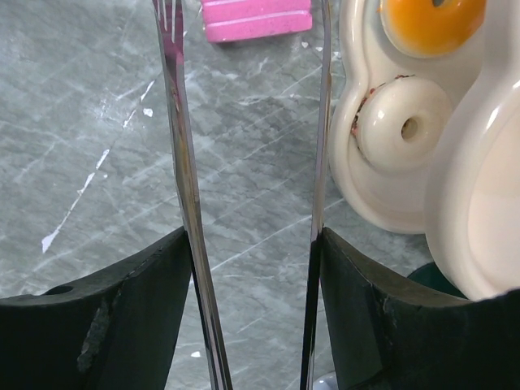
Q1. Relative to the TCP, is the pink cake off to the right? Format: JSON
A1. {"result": false}

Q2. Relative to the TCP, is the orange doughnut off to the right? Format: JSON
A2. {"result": true}

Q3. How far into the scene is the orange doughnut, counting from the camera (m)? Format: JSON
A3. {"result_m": 0.195}

